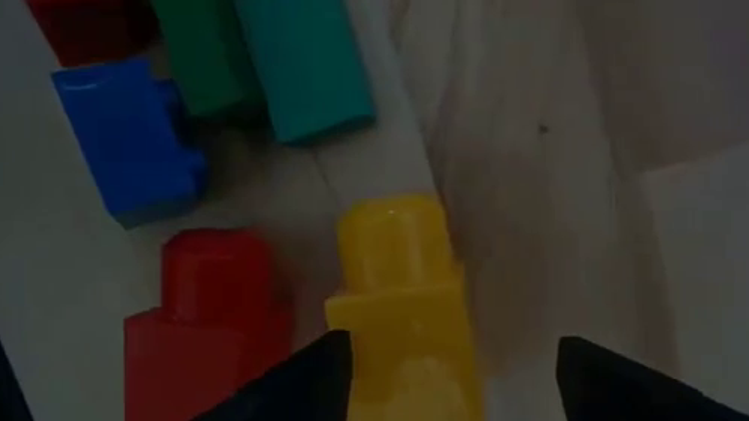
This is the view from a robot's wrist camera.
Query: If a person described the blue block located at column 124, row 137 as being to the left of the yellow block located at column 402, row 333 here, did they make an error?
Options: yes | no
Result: no
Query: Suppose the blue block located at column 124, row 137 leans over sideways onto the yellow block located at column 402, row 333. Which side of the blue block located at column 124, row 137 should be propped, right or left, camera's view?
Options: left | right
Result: right
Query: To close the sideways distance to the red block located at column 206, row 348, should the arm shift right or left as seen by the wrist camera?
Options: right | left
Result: left
